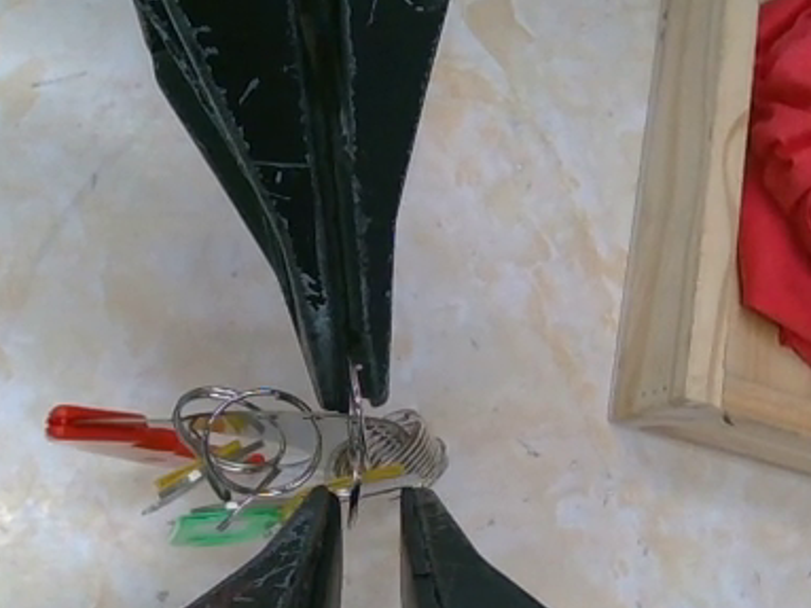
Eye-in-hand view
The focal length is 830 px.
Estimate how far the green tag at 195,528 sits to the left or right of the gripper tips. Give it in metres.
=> 0.064 metres left
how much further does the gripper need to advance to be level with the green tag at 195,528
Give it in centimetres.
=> about 6.7 centimetres
